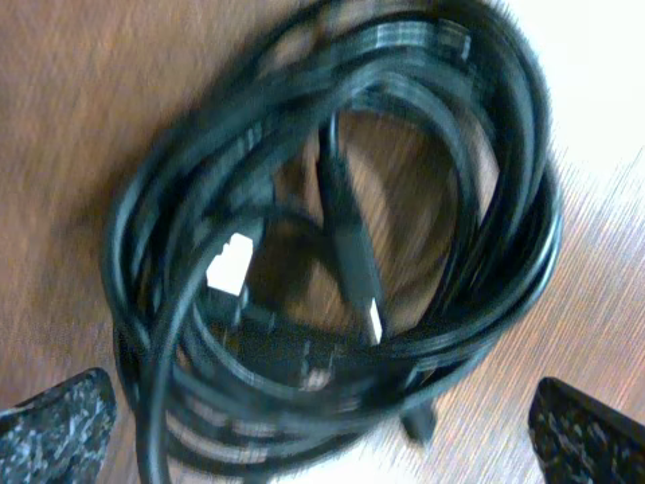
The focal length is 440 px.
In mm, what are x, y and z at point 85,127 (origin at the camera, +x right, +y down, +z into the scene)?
(-63, -31, 117)

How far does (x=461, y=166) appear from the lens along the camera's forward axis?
0.14 meters

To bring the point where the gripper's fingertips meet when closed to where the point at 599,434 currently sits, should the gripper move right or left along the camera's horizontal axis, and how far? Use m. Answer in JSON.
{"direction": "right", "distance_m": 0.047}

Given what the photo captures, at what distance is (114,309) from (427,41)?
11.2 centimetres

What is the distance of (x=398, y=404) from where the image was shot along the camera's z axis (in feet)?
0.41

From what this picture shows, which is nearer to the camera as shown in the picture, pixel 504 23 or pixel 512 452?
pixel 504 23

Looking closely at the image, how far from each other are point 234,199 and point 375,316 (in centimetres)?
4.9

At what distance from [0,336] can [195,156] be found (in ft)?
0.26

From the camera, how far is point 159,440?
0.319 feet

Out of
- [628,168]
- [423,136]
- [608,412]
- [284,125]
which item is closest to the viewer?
[608,412]

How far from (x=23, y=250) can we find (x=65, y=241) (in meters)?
0.01

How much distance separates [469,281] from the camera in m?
0.14

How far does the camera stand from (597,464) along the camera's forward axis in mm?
75

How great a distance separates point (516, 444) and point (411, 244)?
10.8cm

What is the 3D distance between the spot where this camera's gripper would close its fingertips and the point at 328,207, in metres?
0.05

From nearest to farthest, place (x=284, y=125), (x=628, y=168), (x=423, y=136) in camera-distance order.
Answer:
(x=284, y=125)
(x=423, y=136)
(x=628, y=168)

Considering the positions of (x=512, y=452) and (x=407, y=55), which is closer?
(x=407, y=55)

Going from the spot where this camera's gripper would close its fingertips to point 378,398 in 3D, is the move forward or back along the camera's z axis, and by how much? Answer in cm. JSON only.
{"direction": "forward", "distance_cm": 3.2}

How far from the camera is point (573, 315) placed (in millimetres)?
176

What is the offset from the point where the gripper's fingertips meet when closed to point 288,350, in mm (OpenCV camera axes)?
(-11, -1, 36)

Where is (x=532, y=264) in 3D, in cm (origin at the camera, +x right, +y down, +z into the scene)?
(6.0, 0.6, 12.3)

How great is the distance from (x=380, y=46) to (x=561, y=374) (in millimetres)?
152

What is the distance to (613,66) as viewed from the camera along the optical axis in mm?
152

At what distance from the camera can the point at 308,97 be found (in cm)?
11.5

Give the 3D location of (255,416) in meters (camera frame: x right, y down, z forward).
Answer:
(-0.018, 0.048, 0.121)

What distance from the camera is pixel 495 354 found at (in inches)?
6.69
